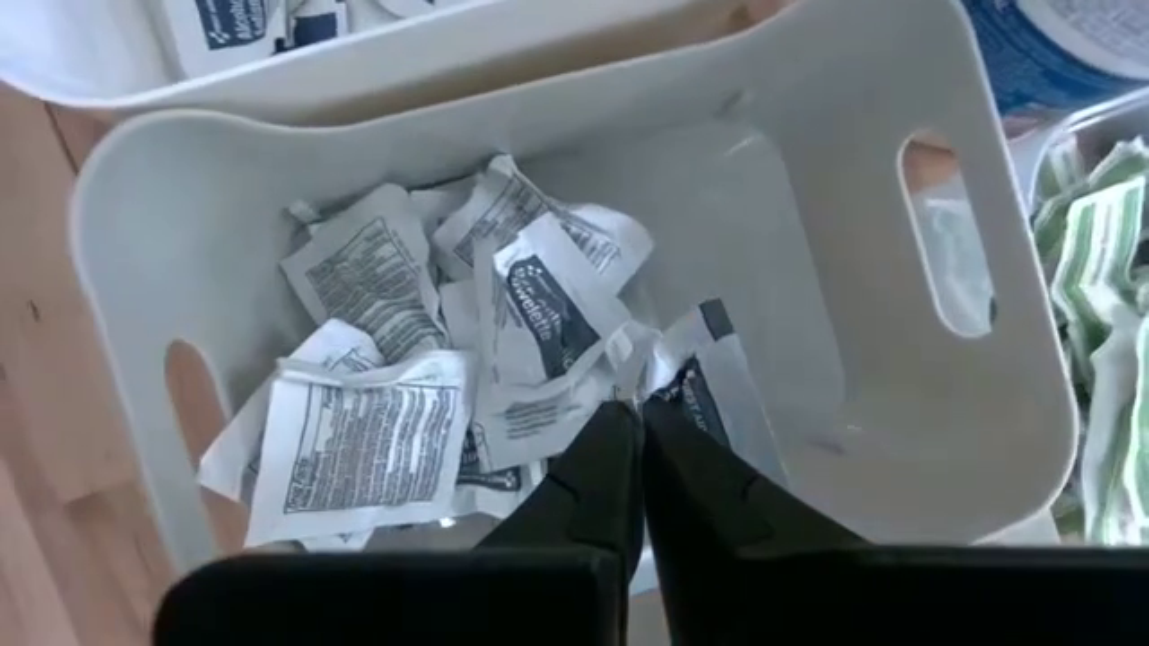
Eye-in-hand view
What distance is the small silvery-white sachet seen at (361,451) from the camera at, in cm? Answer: 14.3 cm
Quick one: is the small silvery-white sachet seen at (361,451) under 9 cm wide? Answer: yep
